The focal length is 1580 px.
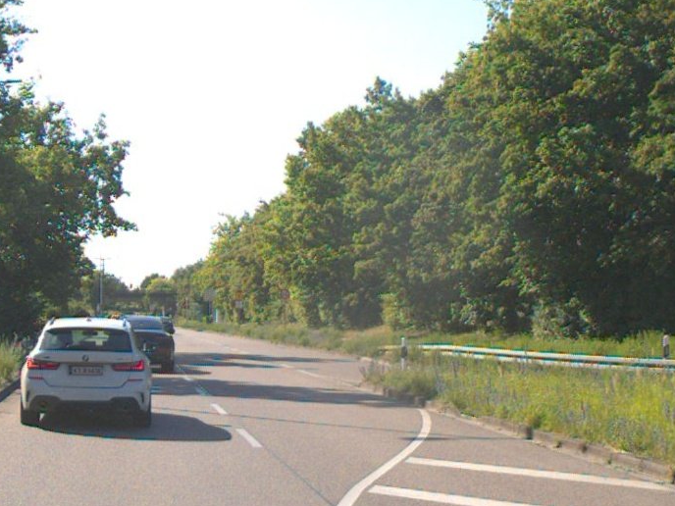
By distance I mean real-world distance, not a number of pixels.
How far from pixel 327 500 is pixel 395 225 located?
57.9 metres

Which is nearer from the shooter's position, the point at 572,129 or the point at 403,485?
the point at 403,485

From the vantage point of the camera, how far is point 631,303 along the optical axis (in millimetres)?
52233

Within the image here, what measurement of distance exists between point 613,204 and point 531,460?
107 feet

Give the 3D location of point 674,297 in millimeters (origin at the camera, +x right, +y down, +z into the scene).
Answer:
(10426, 1352, 50699)

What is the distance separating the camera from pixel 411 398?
2977 cm

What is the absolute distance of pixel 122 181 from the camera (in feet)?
230

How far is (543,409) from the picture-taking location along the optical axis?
21823mm

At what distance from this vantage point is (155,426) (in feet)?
70.7

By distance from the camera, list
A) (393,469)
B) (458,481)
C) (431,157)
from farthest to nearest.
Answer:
(431,157)
(393,469)
(458,481)

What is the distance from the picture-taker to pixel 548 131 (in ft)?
178

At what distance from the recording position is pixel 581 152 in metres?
50.2

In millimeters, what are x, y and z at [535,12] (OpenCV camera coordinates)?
(7351, -8569, 60750)

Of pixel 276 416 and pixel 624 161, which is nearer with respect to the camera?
pixel 276 416

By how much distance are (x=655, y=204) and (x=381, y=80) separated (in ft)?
101

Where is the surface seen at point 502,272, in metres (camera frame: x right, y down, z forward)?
(6.11, 0.70, 60.12)

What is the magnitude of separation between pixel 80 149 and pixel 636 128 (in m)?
28.1

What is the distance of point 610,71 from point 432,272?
1928 cm

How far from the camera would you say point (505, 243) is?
53.5 meters

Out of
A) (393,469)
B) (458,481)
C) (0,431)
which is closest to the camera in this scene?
(458,481)

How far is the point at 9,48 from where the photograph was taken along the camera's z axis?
42.6 m

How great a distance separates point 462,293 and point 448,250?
2.54 meters
